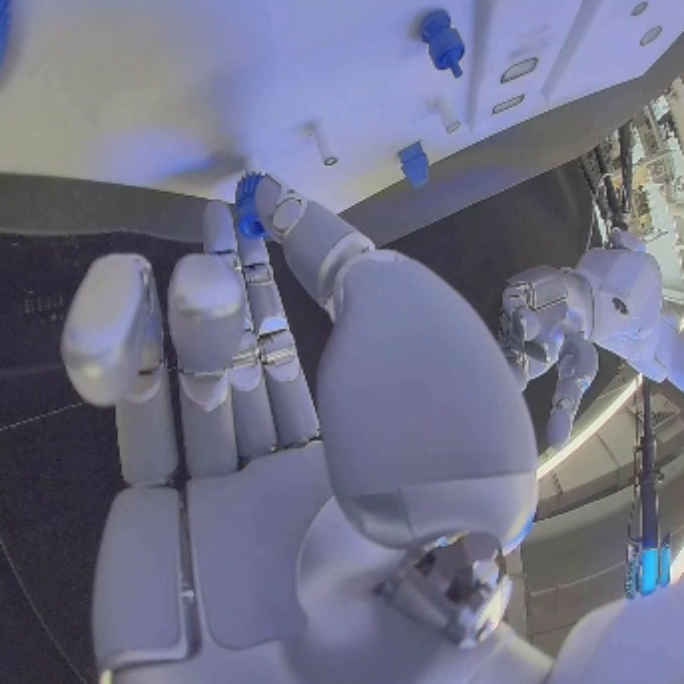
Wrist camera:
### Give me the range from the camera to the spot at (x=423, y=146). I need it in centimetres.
~18.2 centimetres.

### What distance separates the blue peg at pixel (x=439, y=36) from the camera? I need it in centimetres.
~7.0 centimetres.

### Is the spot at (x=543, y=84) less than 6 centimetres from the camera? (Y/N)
N.

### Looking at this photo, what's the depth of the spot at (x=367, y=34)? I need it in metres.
~0.071 metres.

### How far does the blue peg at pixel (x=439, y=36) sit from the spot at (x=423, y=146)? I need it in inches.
~4.7 inches.

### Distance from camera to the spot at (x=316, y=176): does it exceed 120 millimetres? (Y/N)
Y.

